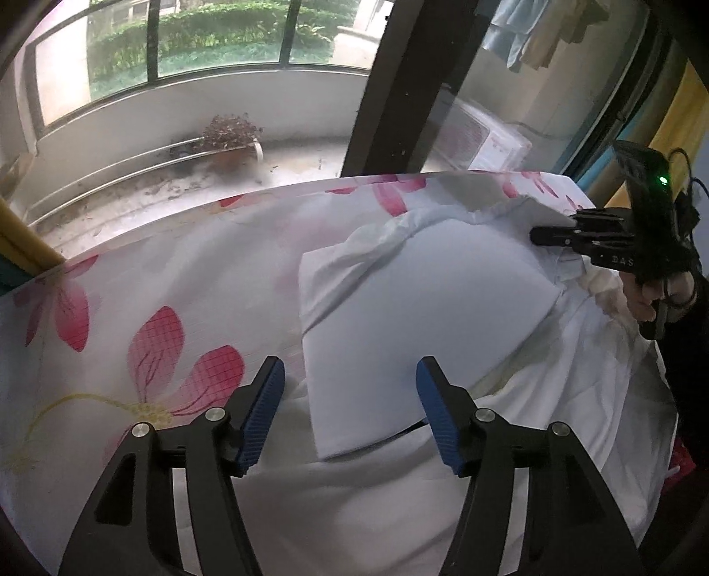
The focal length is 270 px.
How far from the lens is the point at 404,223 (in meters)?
0.171

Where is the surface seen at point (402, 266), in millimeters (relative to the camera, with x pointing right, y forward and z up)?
(30, 157, 14)

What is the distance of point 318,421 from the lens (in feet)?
0.365

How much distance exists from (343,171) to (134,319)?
252mm

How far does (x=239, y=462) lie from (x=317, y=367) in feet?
0.218

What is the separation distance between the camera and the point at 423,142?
276 millimetres

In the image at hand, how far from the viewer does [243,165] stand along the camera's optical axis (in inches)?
48.44

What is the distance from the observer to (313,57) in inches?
45.98

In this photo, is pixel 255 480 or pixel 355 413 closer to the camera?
pixel 255 480

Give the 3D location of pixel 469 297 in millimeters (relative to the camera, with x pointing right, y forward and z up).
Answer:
(71, 154, -4)

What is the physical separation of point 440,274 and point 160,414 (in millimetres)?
167

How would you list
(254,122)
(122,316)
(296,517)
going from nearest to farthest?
(296,517), (122,316), (254,122)

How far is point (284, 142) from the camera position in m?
1.428

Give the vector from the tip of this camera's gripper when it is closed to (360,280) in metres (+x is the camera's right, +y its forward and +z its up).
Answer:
(0.005, 0.017, 0.040)

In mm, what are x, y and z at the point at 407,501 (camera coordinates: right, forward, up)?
(26, 97, -97)

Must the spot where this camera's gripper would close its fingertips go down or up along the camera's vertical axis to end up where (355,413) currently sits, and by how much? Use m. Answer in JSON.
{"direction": "down", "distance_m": 0.021}

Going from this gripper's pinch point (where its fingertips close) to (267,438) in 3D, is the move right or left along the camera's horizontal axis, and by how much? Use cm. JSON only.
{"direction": "left", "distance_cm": 3.6}

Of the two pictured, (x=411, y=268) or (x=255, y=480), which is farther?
(x=411, y=268)

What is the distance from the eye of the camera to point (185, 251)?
139 mm

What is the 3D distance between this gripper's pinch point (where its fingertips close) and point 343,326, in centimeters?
1.8

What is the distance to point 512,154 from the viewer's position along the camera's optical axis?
4.577 feet

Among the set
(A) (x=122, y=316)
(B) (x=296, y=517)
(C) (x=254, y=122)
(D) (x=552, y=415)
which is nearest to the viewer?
(B) (x=296, y=517)

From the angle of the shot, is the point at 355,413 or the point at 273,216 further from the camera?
the point at 273,216

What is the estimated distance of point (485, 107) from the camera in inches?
63.92

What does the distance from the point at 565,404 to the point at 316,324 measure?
0.613 ft

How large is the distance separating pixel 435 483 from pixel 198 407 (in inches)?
4.56

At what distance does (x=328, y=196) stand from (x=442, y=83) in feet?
0.560
